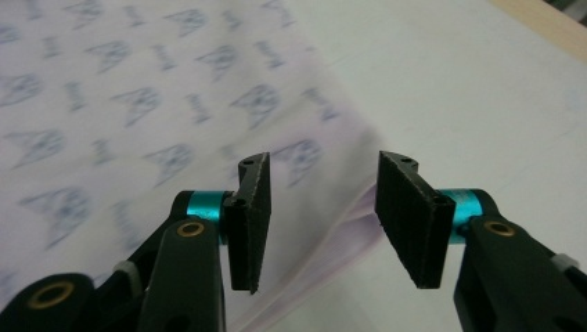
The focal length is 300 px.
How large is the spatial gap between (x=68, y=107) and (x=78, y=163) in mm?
44

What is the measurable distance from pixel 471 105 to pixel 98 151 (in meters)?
0.24

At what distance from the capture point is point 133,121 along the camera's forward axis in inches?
7.24

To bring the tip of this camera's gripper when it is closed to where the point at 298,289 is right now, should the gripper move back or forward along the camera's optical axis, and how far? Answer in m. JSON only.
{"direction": "forward", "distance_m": 0.036}

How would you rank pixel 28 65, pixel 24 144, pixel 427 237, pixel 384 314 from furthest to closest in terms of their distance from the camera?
pixel 28 65, pixel 24 144, pixel 384 314, pixel 427 237

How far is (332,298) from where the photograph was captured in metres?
0.15

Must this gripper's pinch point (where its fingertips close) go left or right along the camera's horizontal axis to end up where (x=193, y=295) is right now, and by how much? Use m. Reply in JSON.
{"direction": "left", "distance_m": 0.026}

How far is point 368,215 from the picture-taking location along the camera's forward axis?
166 millimetres

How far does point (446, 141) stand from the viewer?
18.9 cm

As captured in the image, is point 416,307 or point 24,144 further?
point 24,144

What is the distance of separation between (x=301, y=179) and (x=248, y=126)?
0.05m

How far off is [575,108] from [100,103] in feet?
1.03

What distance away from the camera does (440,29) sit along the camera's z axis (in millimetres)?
235

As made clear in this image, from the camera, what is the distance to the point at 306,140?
0.599ft

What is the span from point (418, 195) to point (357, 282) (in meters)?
0.09

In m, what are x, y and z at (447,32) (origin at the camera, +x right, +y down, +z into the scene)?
(0.121, -0.104, 0.234)

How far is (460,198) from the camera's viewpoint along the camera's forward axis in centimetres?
7.9

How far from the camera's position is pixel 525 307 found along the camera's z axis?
4.8 centimetres

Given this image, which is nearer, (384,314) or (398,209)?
(398,209)

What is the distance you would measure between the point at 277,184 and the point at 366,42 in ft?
0.44

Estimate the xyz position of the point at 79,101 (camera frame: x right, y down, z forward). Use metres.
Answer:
(-0.136, -0.041, 0.190)

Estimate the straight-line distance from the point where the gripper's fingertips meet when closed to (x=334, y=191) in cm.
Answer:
6.1

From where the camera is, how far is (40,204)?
0.16 metres

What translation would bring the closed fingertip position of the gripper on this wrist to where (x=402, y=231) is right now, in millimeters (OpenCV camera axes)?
(23, 13, -25)

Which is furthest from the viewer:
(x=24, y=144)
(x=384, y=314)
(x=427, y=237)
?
(x=24, y=144)

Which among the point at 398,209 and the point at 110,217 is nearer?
the point at 398,209

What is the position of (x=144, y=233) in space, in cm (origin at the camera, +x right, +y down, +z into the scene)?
(-7.5, 3.4, 15.2)
